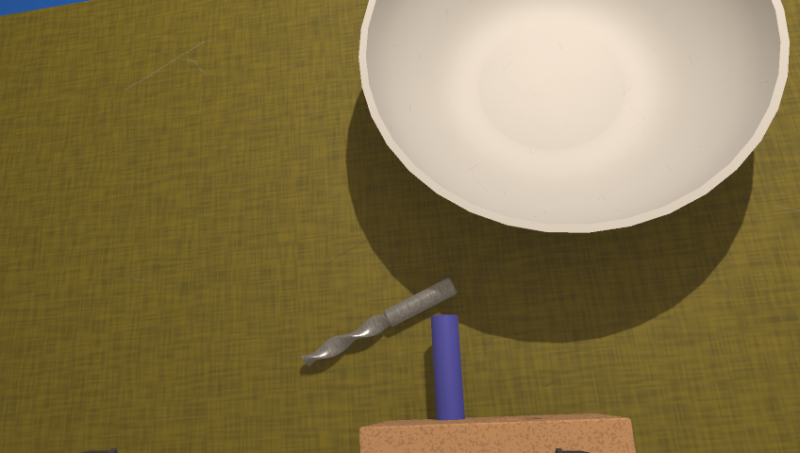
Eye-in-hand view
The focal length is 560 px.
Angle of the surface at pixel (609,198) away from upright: 50 deg
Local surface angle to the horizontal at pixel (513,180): 28 deg
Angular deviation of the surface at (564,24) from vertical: 89 deg
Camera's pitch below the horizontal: 71 deg
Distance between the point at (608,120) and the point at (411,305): 12 centimeters
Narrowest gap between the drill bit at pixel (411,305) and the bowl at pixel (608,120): 3 centimeters
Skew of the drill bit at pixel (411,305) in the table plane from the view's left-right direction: 26 deg
